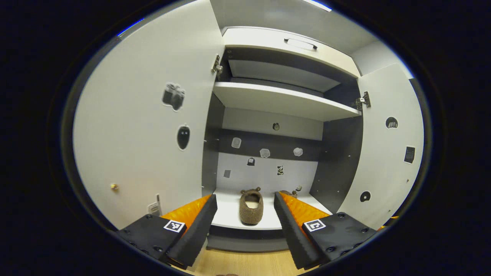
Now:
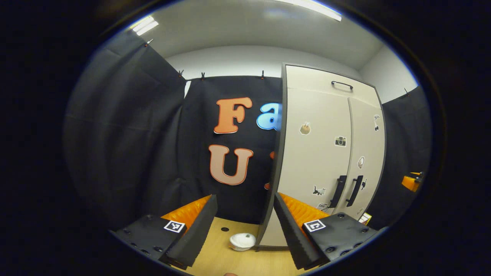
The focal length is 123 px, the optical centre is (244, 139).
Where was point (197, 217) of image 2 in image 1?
on the gripper
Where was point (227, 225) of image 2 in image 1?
hidden
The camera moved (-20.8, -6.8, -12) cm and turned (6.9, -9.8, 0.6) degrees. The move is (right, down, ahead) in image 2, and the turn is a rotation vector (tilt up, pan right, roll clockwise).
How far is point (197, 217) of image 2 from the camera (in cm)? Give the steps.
Match in image 1: it moves with the camera, so can't triangulate
Estimated depth ≈ 8.4 cm
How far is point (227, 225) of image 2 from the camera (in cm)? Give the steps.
Match in image 1: hidden, so can't triangulate
Estimated depth ≈ 73.5 cm
